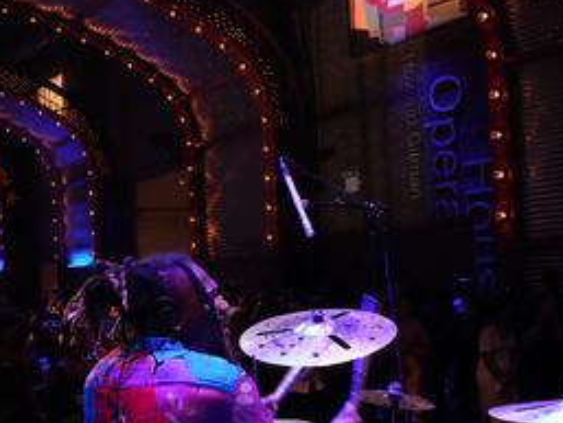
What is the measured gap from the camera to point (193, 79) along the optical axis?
1348 cm

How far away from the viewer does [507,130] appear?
28.2 feet

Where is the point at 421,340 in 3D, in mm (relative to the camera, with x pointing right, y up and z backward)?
(1213, -1119, -7598)

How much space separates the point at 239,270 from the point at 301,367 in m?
9.94

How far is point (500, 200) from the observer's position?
28.4ft

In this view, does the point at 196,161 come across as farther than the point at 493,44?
Yes

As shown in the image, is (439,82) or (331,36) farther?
(331,36)

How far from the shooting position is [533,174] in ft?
27.9

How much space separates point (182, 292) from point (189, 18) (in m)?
9.20

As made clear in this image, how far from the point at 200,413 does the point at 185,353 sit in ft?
0.64

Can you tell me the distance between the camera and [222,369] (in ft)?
8.21

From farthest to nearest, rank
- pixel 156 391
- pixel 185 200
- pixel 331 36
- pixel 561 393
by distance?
pixel 185 200 > pixel 331 36 > pixel 561 393 > pixel 156 391

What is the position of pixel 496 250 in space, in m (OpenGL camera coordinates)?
(2.17, -0.40, -8.86)

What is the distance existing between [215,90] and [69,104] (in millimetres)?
5276

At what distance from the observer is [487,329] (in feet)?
23.5

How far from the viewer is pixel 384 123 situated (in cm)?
1067

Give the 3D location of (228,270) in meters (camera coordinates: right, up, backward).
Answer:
(-0.77, -0.89, -13.33)

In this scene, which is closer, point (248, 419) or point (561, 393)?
point (248, 419)

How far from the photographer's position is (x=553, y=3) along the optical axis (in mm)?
8225

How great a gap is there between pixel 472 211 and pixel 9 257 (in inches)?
703

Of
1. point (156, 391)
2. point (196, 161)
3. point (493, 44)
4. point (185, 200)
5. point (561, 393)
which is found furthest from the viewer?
point (185, 200)

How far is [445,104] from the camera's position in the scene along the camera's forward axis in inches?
381

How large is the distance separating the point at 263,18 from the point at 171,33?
132 cm
